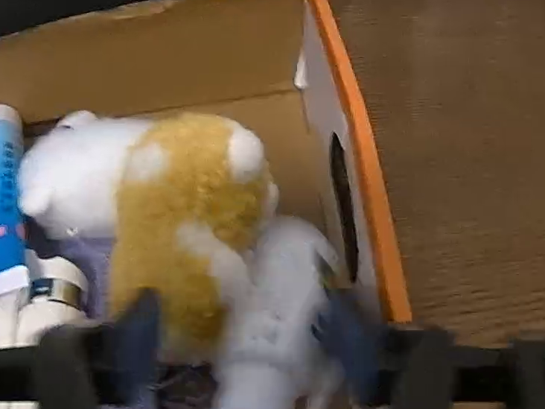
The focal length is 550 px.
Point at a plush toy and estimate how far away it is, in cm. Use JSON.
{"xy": [197, 192], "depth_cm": 20.2}
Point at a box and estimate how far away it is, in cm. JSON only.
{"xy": [263, 58], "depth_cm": 29.2}
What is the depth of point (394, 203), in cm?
25.7
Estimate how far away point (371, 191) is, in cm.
17.4
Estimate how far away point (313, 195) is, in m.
0.266
